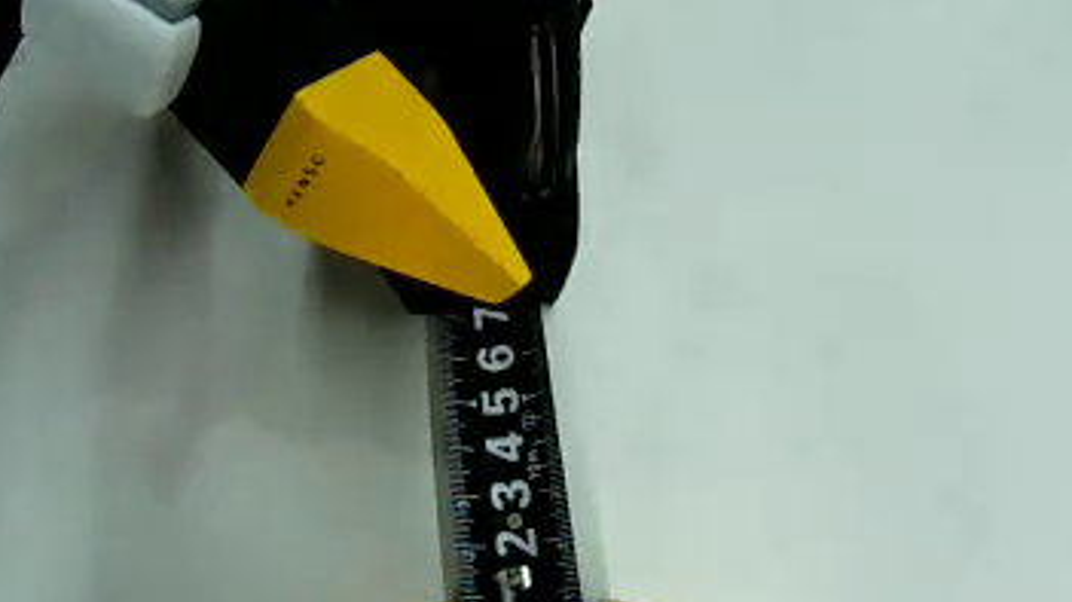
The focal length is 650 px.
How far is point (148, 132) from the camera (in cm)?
18.9
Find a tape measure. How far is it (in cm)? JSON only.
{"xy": [517, 591], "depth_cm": 10.8}
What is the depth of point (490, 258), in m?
0.109
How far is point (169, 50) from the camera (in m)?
0.083
